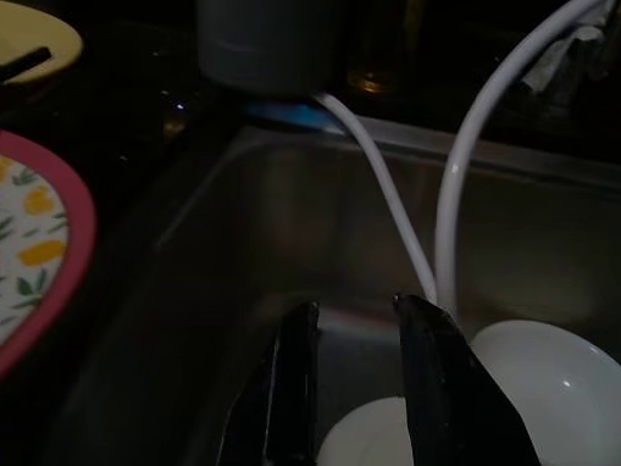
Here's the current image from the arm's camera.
Prompt: Which is the more distant of the point at column 193, row 212 and the white dish @ column 565, row 398? Answer in a sentence.
Response: Depth comparison of the point at column 193, row 212 and the white dish @ column 565, row 398: the farther is the white dish @ column 565, row 398.

Prompt: Range to the point at column 133, row 298? Use centimetres. Answer in a sentence.
Response: From the viewpoint of this photo, the point at column 133, row 298 is 23.3 centimeters away.

Prompt: i need the depth for the point at column 253, row 259
Use centimetres. Answer in a sentence.
Response: The camera depth at the point at column 253, row 259 is 39.5 centimeters.

